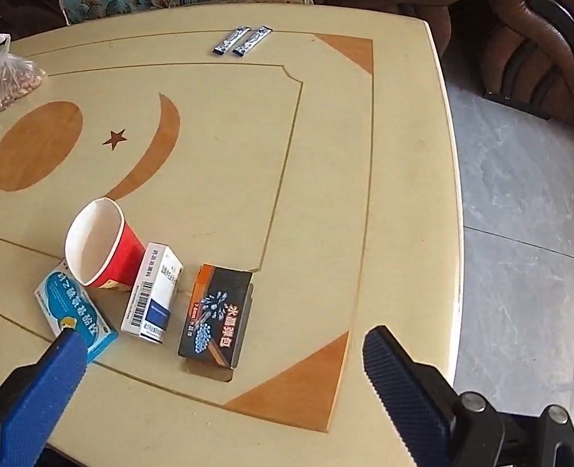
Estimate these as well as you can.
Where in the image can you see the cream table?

341,202

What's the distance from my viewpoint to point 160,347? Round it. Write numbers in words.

thirty-two centimetres

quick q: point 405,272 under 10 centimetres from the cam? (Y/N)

N

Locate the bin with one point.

can't see any bin

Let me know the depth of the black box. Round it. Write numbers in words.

thirty centimetres

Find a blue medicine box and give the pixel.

75,309

